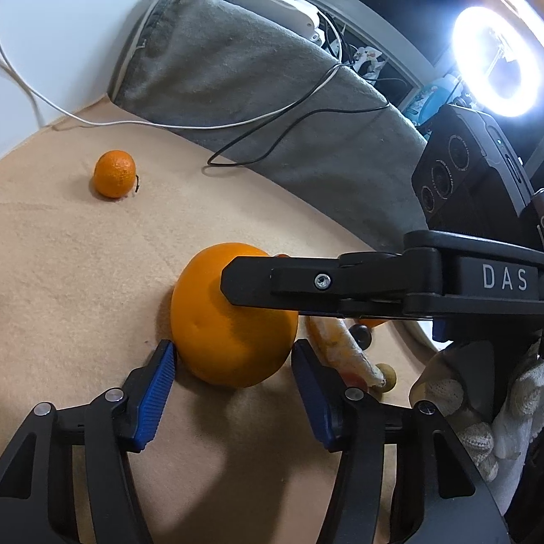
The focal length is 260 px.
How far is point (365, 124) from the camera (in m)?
0.245
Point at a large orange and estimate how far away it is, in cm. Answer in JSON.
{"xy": [233, 346], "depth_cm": 10.2}
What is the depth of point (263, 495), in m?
0.099
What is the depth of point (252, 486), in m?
0.101
